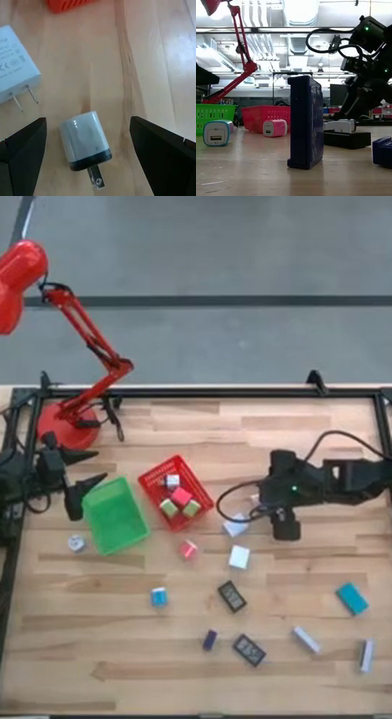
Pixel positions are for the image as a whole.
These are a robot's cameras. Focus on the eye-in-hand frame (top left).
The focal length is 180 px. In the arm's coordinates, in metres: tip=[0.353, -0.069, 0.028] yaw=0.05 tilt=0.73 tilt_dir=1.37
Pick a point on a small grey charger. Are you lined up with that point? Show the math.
Small grey charger: at (85, 140)
Going straight down, the gripper lands at: (86, 131)
Error right in the image: about -0.001 m
Error up in the image: about -0.005 m
Image right, in the arm's axes = (cos(yaw), sin(yaw)) = (cos(0.05), sin(0.05)) = (0.999, 0.050)
Image up, in the arm's axes = (-sin(yaw), cos(yaw)) = (-0.050, 0.999)
Move = error right * image right + error up * image up = -0.001 * (0.999, 0.050) + (-0.005) * (-0.050, 0.999) = (-0.001, -0.005) m
New position = tip + move = (0.353, -0.069) + (-0.001, -0.005) = (0.352, -0.074) m
Distance to move = sqrt((-0.001)^2 + (-0.005)^2) = 0.005 m
Lined up (within 0.02 m)? 0.005 < 0.02, so yes
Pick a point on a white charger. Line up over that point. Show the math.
White charger: at (2, 62)
Going straight down, the gripper lands at: (86, 131)
Error right in the image: about -0.061 m
Error up in the image: about 0.046 m
Image right, in the arm's axes = (cos(yaw), sin(yaw)) = (cos(0.05), sin(0.05)) = (0.999, 0.050)
Image up, in the arm's axes = (-sin(yaw), cos(yaw)) = (-0.050, 0.999)
Move = error right * image right + error up * image up = -0.061 * (0.999, 0.050) + 0.046 * (-0.050, 0.999) = (-0.063, 0.043) m
New position = tip + move = (0.353, -0.069) + (-0.063, 0.043) = (0.290, -0.026) m
Distance to move = sqrt((-0.063)^2 + 0.043^2) = 0.076 m
Lined up before moving (within 0.02 m)? 0.076 >= 0.02, so no
